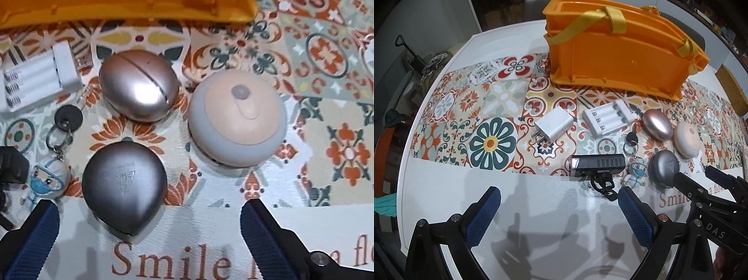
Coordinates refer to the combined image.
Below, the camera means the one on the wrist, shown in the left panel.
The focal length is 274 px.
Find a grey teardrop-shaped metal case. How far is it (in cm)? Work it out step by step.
Position in the image: (125, 186)
Endpoints: (91, 157), (158, 211)
Span in pixels = √((158 − 91)² + (211 − 157)²) = 86 px
True span ≈ 5.4 cm
Depth = focal length × true span ÷ span in pixels = 274 × 5.4 ÷ 86 = 17.2 cm
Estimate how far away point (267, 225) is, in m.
0.09
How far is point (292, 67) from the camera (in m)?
0.22
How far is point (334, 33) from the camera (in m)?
0.23
